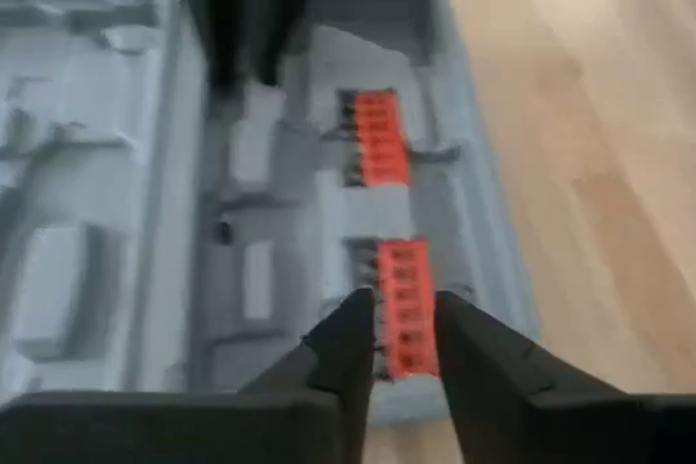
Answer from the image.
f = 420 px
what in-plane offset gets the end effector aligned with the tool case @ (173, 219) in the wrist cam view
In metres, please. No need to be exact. 0.09 m to the left, then 0.00 m up.
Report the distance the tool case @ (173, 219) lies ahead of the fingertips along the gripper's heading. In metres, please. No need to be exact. 0.06 m.
